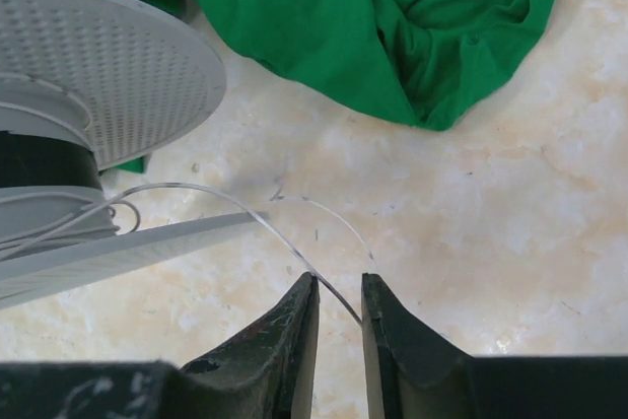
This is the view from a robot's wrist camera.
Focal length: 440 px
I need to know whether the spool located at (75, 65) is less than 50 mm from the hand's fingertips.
No
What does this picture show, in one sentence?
Dark gripper fingers are at the end of a thin strand coming from a light grey spool, near a green cloth on a mottled beige surface.
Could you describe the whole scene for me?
A light grey spool with a dotted flange and a black band around its middle lies at the left, with a thin grey strand curving away from it. A green cloth is bunched up at the top, and everything rests on a pale, beige mottled surface. Two dark gripper fingers reach in from the bottom edge, with the strand running to them.
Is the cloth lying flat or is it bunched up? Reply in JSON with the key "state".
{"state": "bunched up"}
